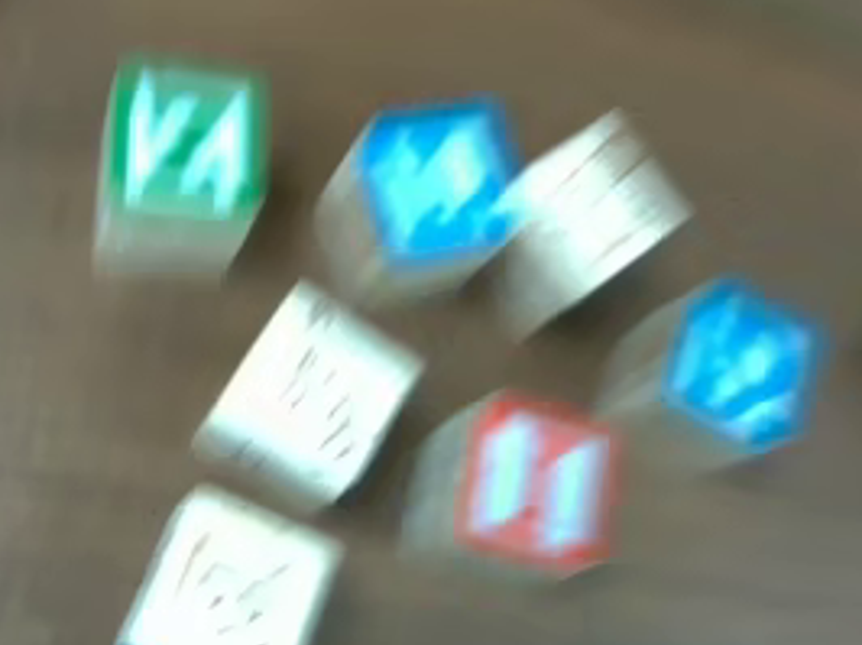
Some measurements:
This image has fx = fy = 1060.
How far away does the blue-marked cube at pixel 409,215 sit from the point where this was shot? Roughly is fine.
Roughly 9 in
Find the true width of the blue-marked cube at pixel 409,215. Roughly is fine.
Roughly 2 in
